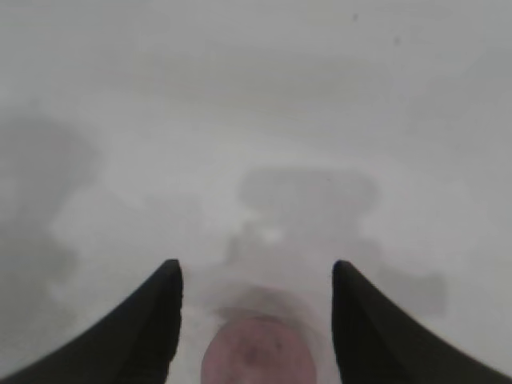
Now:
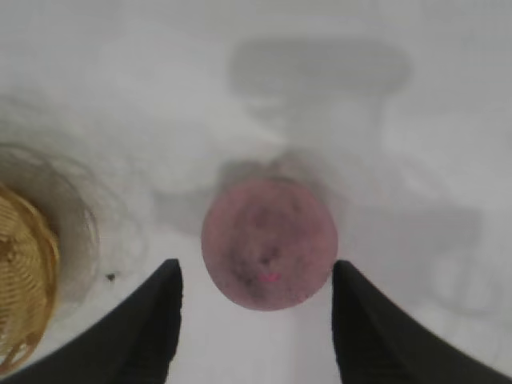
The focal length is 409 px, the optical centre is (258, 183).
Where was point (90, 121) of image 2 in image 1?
[108, 274]
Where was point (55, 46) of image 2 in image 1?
[85, 216]
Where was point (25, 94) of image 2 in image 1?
[56, 254]
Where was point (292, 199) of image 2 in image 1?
[277, 337]
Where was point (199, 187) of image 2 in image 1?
[198, 329]
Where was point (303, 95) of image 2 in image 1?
[281, 249]
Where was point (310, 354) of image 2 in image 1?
out of view
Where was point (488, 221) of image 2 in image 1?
hidden
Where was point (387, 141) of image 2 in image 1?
hidden
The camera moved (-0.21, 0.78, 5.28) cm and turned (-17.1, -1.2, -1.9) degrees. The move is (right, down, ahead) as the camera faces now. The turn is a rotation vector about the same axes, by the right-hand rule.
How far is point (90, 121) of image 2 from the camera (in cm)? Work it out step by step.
In image 1: (108, 274)
Lens distortion: small
Without the rotation = (108, 274) rotated by (17.1, 1.2, 1.9) degrees = (120, 145)
Shift in x = 120 − 90 = 30 px
Pixels from centre = 120 − 258 = -138 px
Depth = (focal length × move right − pixels from centre × move ahead) / shift = (409 × (-0.21) − (-138) × 5.28) / 30 = (-85.89 − (-728.64)) / 30 = 642.75 / 30 = 21.4 cm
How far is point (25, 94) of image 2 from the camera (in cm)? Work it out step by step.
In image 1: (56, 254)
Lens distortion: small
Without the rotation = (56, 254) rotated by (17.1, 1.2, 1.9) degrees = (67, 124)
Shift in x = 67 − 25 = 42 px
Pixels from centre = 67 − 258 = -191 px
Depth = (focal length × move right − pixels from centre × move ahead) / shift = (409 × (-0.21) − (-191) × 5.28) / 42 = (-85.89 − (-1008.48)) / 42 = 922.59 / 42 = 22.0 cm
